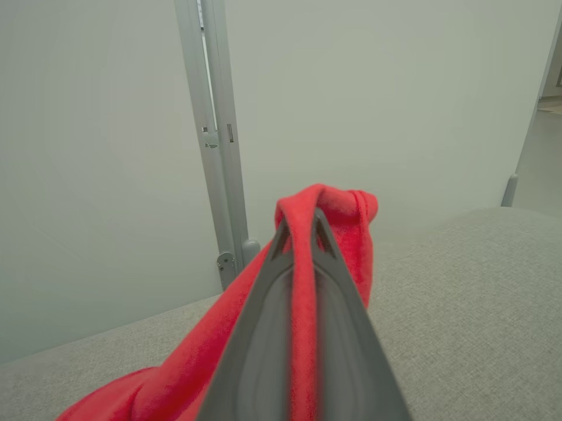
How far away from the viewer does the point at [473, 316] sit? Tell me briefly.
Estimated at 27.8 centimeters.
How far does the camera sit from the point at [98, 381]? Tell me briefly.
22.2 centimeters or so.
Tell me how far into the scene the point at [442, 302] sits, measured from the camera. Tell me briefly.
29.3 centimeters.
